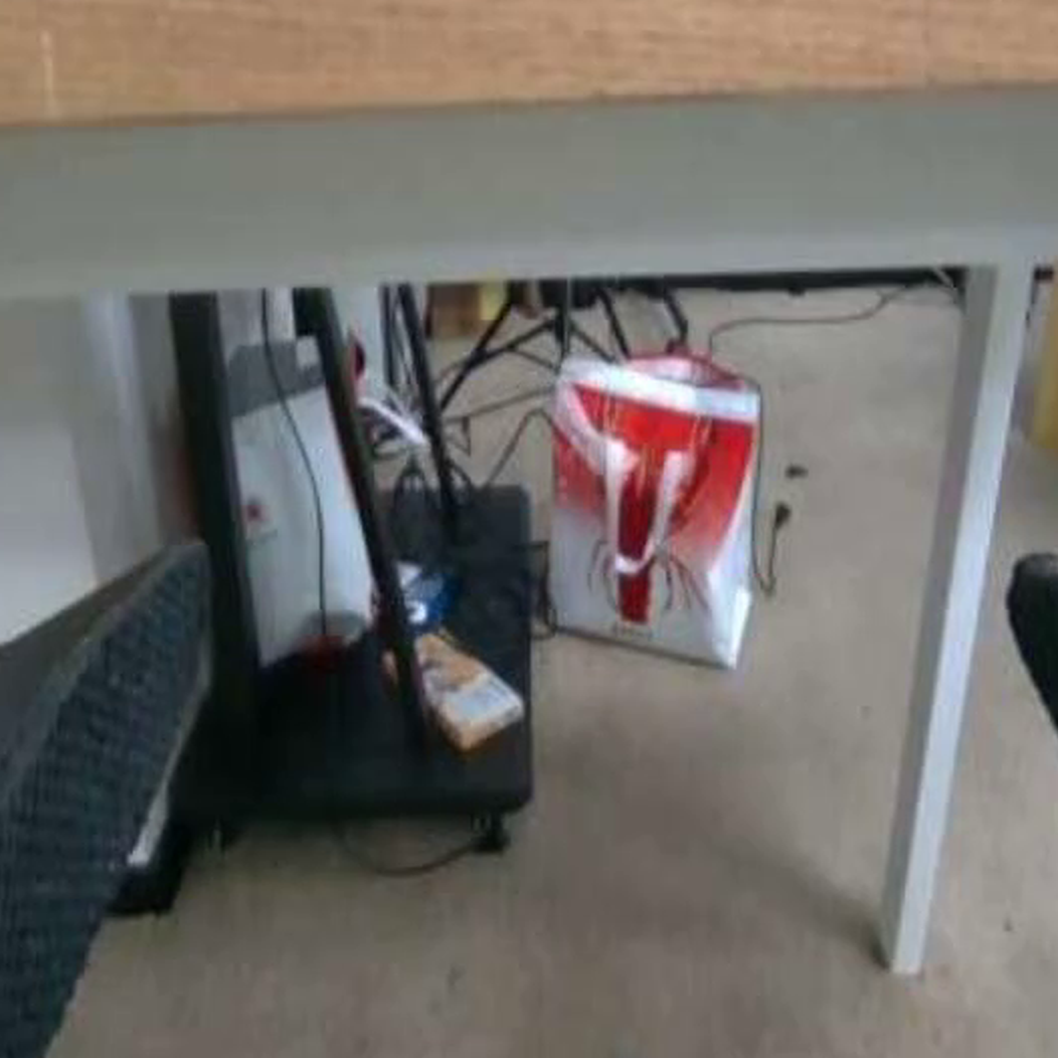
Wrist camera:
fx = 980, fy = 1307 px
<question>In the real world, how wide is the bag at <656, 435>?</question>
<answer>0.27 m.</answer>
